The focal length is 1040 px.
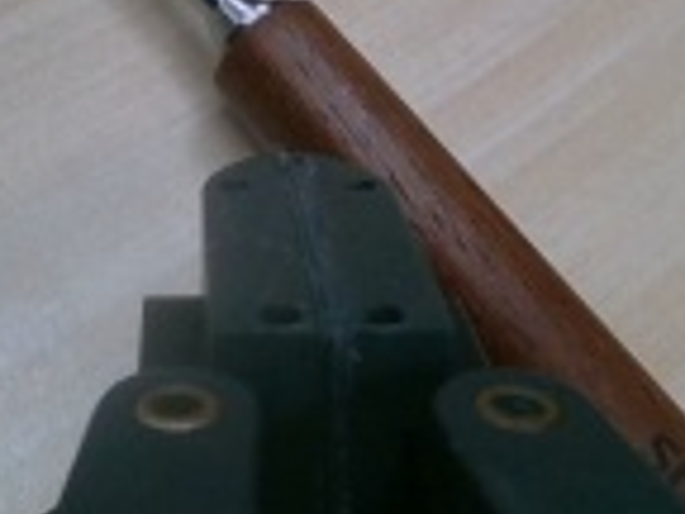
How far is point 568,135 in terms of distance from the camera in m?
0.159

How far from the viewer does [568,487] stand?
0.067 metres

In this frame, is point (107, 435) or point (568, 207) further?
point (568, 207)

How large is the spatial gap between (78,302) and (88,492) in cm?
6.9

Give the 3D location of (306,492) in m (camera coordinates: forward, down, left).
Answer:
(0.079, 0.017, 0.003)

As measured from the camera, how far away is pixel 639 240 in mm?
156

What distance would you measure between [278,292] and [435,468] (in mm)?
18

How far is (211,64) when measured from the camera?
0.147 metres

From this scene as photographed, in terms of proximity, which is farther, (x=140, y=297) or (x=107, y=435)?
(x=140, y=297)

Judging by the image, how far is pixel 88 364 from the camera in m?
0.126

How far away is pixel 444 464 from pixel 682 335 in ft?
0.294

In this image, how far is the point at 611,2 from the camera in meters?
0.172

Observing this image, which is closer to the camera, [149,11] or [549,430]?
[549,430]

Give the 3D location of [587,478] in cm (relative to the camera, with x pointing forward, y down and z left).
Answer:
(6.8, 1.4, -1.5)

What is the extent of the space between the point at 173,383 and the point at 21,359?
2.26 inches

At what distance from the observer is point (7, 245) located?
0.129 m

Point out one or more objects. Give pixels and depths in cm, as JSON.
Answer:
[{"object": "brown wooden handle", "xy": [468, 230], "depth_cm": 11.3}]

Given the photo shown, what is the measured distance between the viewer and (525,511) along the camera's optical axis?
6.4cm
